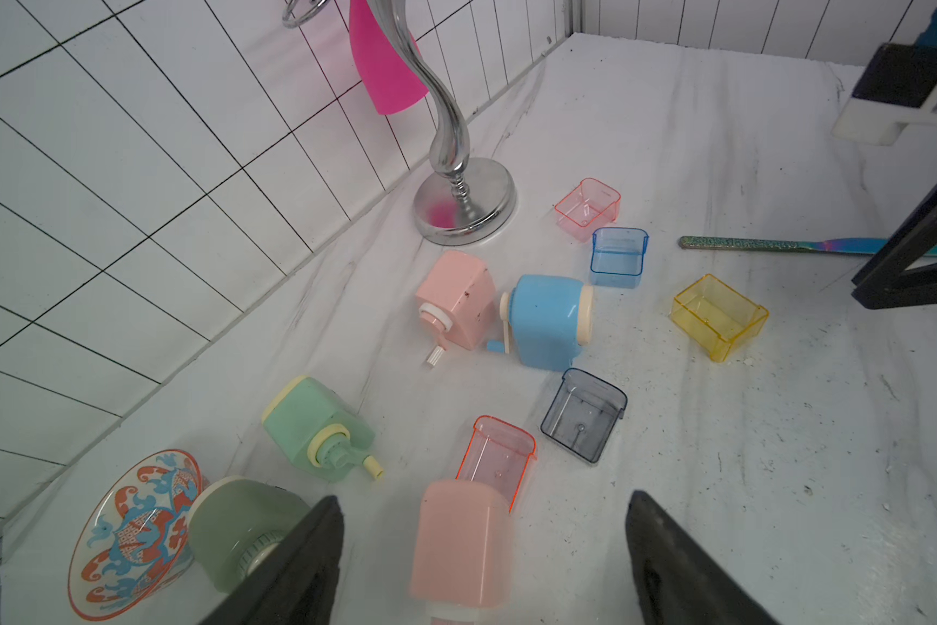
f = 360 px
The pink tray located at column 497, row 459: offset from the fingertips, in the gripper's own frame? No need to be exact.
Move 1 inch right, 7 inches down and 6 inches forward.
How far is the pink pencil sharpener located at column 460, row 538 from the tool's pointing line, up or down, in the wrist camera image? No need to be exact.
5 inches down.
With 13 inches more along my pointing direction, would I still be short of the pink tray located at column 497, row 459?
No.
